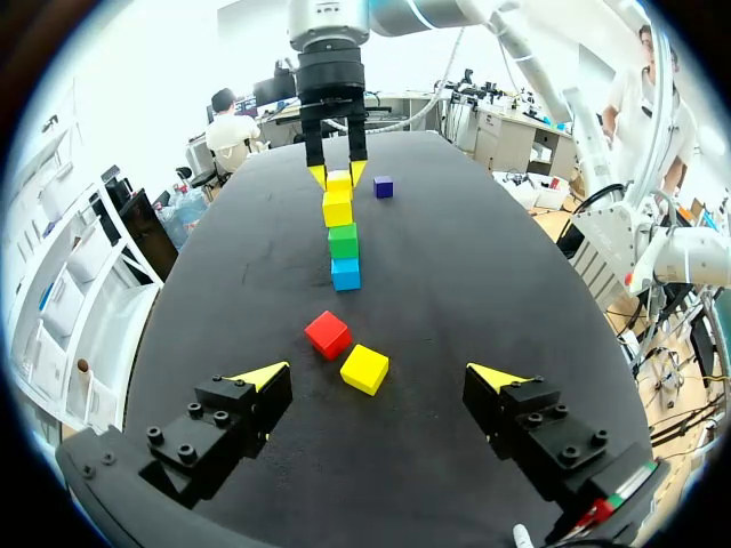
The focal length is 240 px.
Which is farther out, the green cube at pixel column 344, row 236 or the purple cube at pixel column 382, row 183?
purple cube
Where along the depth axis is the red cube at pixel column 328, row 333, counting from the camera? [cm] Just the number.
21.5
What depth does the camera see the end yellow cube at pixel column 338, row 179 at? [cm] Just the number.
27.6
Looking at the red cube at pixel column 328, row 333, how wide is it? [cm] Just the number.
4.1
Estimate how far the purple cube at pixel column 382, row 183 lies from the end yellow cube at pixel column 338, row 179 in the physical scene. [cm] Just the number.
14.2
